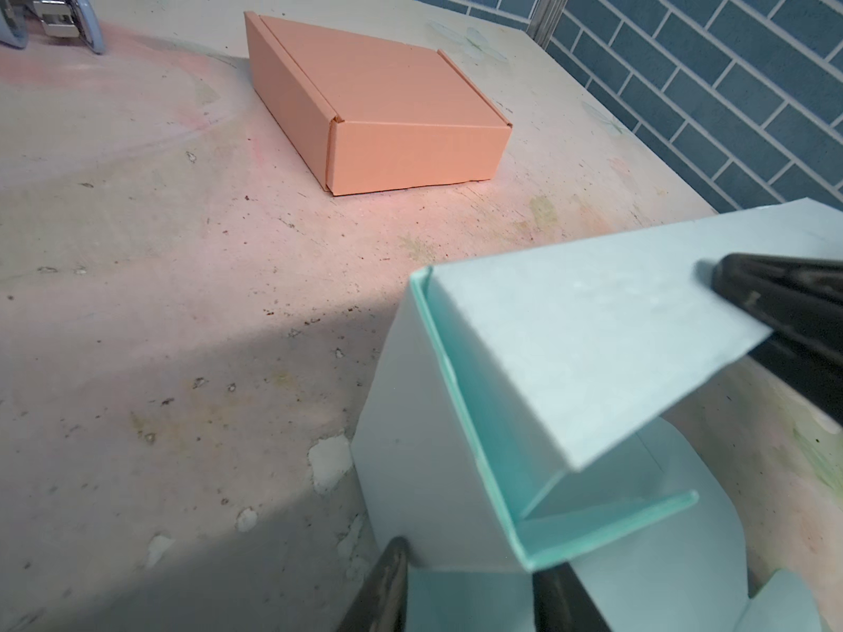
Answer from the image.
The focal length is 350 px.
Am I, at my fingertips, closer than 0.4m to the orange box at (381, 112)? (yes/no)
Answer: yes
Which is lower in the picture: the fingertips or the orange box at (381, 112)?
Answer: the fingertips
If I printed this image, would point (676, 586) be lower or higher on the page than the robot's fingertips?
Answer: lower
